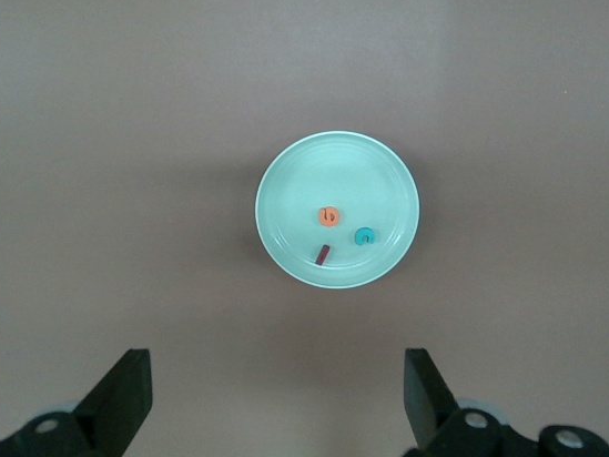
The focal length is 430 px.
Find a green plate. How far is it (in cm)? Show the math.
Location: (343, 171)
Endpoints: (280, 266), (393, 153)
Apparent span = √((393 - 280)² + (266 - 153)²) = 160 px
True span ≈ 19.5 cm
Depth = focal length × true span / apparent span = 430 × 19.5 / 160 = 52.4 cm
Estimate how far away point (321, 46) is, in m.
0.501
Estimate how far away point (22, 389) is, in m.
0.622
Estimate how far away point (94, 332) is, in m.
0.596
